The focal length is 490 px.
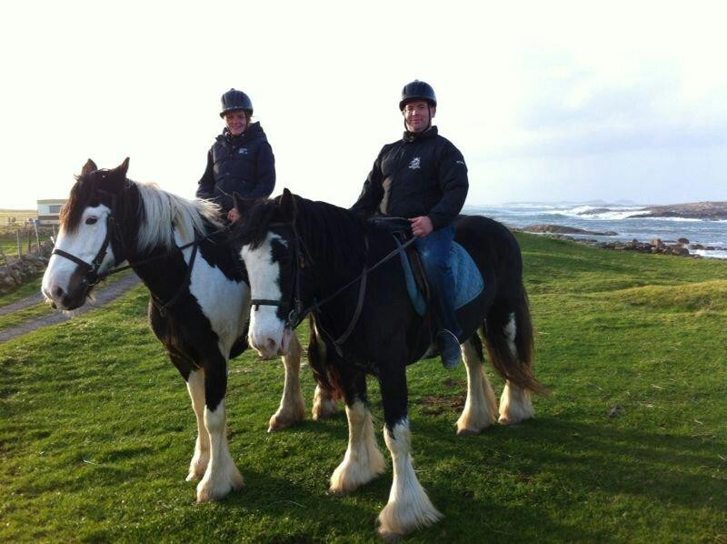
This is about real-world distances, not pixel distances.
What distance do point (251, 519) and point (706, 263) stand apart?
2440 centimetres

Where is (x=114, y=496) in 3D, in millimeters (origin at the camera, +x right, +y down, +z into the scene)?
(-2225, 2006, 4359)

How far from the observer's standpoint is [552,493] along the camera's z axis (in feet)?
13.0

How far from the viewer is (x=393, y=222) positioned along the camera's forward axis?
13.4ft

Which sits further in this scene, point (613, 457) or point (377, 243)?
point (613, 457)

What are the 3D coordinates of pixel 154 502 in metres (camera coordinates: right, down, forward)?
(-1.80, 1.98, 4.18)

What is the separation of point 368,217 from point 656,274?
18.6 meters

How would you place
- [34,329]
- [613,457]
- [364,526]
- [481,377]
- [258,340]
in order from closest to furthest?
[258,340]
[364,526]
[613,457]
[481,377]
[34,329]

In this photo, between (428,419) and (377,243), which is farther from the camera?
(428,419)

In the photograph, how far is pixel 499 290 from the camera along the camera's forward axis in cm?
508

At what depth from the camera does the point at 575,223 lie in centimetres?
6725

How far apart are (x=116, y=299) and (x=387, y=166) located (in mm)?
14091

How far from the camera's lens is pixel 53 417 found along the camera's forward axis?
651cm

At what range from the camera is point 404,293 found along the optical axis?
3.70 metres

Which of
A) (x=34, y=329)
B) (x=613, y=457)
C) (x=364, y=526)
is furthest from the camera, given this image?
(x=34, y=329)

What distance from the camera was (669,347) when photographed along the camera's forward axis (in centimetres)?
762

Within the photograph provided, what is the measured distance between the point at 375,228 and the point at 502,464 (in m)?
2.49

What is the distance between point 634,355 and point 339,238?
601 centimetres

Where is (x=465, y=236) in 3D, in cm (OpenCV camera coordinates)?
(101, -36, 482)

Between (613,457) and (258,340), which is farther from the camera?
(613,457)

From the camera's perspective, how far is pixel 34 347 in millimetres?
9680

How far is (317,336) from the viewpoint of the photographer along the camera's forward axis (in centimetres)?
425

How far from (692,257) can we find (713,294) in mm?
16484
